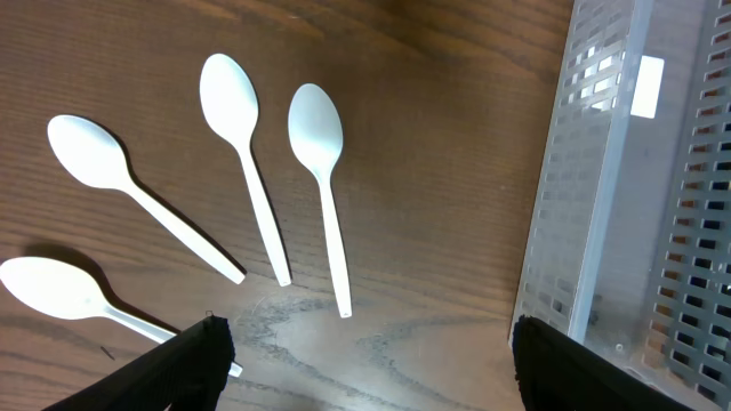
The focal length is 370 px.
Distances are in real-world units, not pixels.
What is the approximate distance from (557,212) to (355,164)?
14.1 cm

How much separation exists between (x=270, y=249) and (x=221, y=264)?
0.04 metres

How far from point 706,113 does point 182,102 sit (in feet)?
1.26

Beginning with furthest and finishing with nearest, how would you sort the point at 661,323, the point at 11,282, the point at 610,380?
the point at 661,323 → the point at 11,282 → the point at 610,380

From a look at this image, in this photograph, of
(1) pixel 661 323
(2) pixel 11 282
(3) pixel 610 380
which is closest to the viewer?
(3) pixel 610 380

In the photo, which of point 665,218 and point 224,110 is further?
point 665,218

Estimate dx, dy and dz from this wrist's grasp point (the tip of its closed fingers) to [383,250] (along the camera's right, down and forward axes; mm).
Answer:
(12, -1, 179)

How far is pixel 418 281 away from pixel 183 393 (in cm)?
21.5

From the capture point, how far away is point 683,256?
0.902 ft

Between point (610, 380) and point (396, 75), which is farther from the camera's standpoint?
point (396, 75)

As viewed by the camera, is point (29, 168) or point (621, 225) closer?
point (29, 168)

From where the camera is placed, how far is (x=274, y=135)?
0.27 m

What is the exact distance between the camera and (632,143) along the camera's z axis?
11.19 inches

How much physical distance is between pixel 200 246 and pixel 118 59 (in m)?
0.14

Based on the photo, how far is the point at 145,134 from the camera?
0.26 metres

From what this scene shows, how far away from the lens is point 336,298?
0.897 feet

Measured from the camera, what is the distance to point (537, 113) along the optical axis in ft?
0.92

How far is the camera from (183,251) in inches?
10.38

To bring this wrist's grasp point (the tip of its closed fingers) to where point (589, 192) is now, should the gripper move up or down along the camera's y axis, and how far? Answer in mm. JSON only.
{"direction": "up", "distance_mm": 42}

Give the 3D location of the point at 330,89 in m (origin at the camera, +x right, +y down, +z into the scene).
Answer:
(-0.027, -0.084, 0.267)

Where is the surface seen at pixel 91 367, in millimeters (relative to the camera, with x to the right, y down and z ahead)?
(-198, 115, 263)

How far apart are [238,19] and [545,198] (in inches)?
9.93

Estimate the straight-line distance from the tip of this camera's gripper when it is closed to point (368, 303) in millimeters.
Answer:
184

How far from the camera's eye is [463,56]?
0.27m

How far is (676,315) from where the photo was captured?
0.27 meters

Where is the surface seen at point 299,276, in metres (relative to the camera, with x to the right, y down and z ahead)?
(-0.050, 0.051, 0.271)

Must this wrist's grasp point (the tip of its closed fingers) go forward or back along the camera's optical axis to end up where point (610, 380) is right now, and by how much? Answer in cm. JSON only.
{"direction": "back", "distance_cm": 3.3}
